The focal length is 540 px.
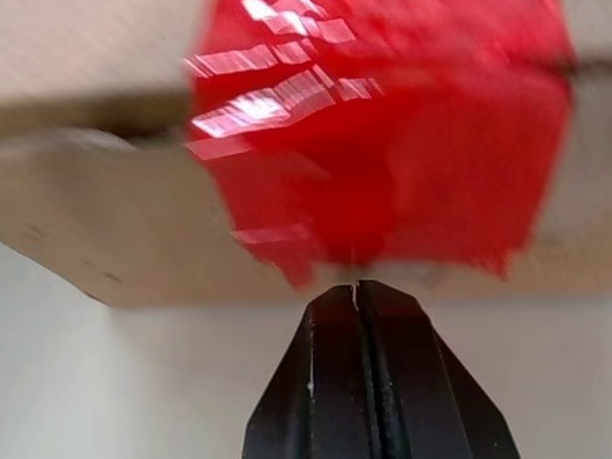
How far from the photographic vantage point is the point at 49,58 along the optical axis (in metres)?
0.073

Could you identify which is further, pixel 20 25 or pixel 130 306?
pixel 130 306

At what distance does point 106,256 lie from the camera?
0.096 meters

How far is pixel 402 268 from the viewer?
0.088 metres

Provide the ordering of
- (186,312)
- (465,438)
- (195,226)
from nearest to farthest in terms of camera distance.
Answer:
(465,438), (195,226), (186,312)

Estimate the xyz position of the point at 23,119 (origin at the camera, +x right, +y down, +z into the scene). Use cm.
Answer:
(-3.6, -1.4, 7.1)

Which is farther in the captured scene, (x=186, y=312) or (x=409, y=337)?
(x=186, y=312)

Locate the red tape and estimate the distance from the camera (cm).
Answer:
(373, 99), 6.0 cm

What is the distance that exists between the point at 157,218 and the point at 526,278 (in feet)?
0.203

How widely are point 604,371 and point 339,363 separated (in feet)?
0.175

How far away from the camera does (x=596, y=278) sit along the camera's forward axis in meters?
0.092

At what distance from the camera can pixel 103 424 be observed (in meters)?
0.110

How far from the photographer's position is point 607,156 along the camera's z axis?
2.59 inches

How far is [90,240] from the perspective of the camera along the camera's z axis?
0.091 meters

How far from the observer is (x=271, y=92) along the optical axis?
6.1 cm

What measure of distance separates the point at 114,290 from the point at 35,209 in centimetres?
3.2

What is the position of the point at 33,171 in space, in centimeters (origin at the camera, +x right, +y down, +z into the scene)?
(-3.7, -0.8, 7.5)
